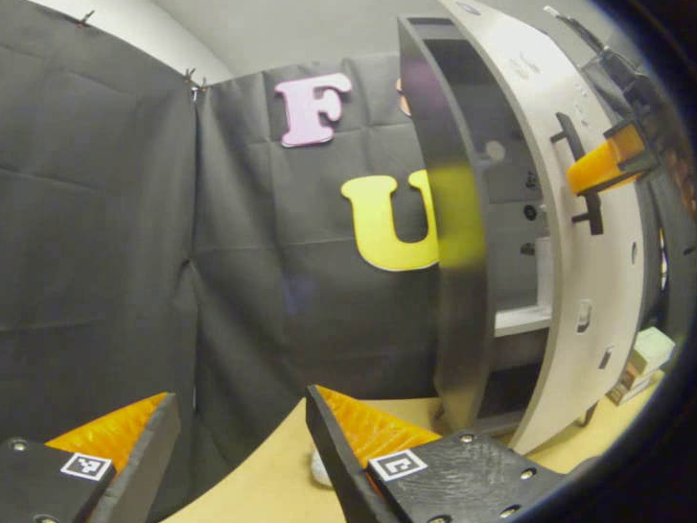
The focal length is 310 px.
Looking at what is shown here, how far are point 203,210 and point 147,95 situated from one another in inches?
21.80

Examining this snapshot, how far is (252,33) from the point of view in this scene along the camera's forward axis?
5.883 feet

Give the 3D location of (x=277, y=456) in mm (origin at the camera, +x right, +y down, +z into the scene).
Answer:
(-108, 503, 555)

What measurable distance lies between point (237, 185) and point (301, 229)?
299 millimetres

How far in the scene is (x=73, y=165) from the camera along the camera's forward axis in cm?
49.9

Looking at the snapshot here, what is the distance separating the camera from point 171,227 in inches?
33.89

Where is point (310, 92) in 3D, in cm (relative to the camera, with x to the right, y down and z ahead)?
(-9.6, -72.1, 100.2)

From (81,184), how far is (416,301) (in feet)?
3.25

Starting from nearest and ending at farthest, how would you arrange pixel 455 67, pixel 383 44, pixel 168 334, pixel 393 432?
pixel 393 432 → pixel 455 67 → pixel 168 334 → pixel 383 44

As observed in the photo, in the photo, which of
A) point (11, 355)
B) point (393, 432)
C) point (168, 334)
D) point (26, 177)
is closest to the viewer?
point (393, 432)

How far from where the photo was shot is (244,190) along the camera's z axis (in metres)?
0.97

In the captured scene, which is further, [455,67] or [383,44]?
[383,44]

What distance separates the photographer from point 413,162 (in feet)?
3.04

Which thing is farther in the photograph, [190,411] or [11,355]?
[190,411]

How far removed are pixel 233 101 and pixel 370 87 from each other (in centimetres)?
56.0

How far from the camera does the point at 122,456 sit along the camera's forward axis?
0.221ft

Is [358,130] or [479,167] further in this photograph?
[358,130]

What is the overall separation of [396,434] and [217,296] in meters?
0.95

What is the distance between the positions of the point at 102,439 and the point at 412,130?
109.1cm

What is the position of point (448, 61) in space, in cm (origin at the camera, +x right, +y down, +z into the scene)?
(30.1, -51.8, 57.7)

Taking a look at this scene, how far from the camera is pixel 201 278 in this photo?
3.098ft

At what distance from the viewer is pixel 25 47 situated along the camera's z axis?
0.24 metres

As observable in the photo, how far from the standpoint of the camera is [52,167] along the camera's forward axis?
1.430 ft
